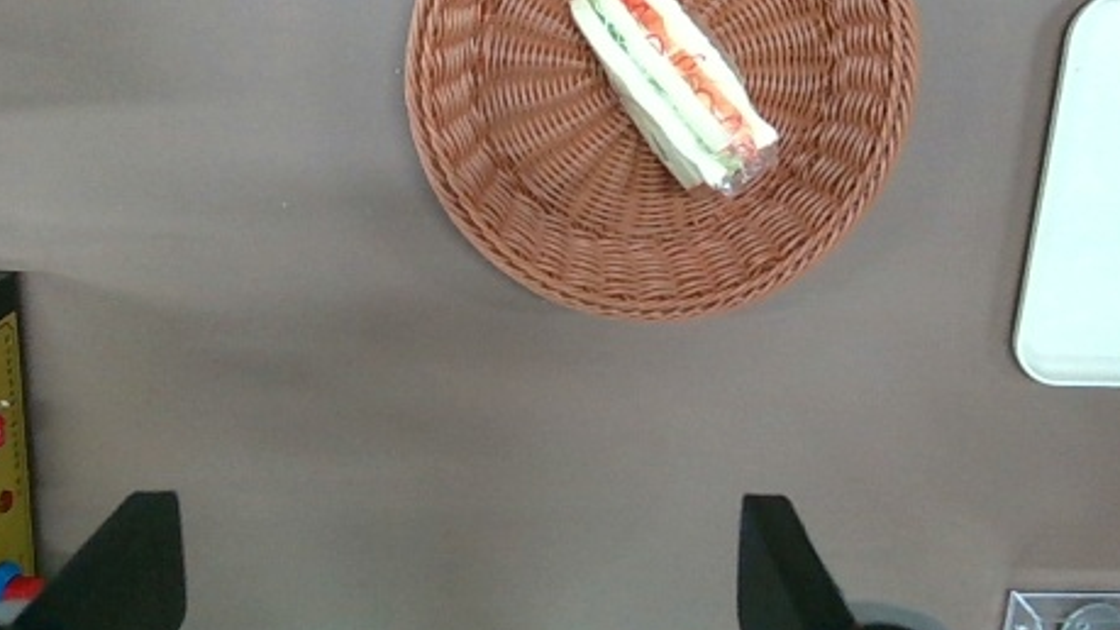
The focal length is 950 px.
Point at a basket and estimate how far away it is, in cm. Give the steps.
Location: (486, 147)
Edges: (406, 62), (916, 62)
Size in the image = 916 - 406 = 510 px
True size ≈ 29.4 cm
Distance = focal length * true size / size in the image = 950 * 29.4 / 510 = 54.8 cm
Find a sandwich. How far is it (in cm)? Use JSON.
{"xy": [672, 72], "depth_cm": 50.3}
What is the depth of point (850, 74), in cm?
57.6
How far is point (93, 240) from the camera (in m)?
0.605
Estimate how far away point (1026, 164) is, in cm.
61.9
